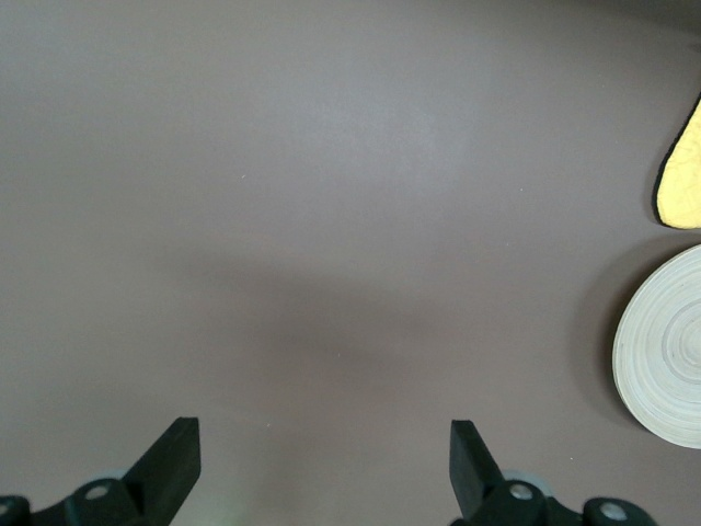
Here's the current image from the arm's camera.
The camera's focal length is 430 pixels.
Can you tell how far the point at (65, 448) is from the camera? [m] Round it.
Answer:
The depth is 0.64 meters.
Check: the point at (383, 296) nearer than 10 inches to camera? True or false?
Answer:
False
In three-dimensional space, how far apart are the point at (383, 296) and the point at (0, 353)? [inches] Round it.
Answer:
roughly 22 inches
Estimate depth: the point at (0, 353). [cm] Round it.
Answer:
61 centimeters.
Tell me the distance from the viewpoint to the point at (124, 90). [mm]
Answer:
Estimated at 546 millimeters.
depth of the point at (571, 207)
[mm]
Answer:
573 millimeters.
